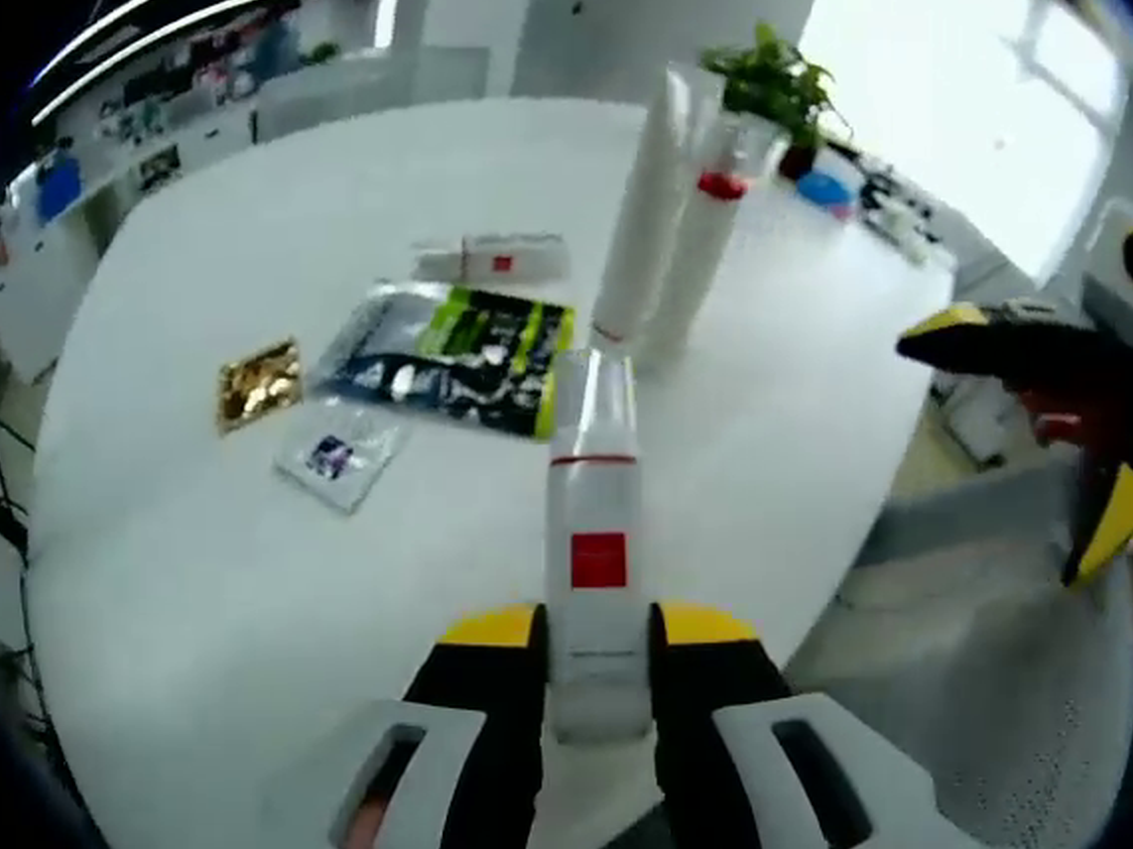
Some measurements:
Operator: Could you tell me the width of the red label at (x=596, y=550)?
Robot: 1.5 centimetres.
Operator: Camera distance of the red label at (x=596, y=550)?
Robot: 11.2 centimetres.
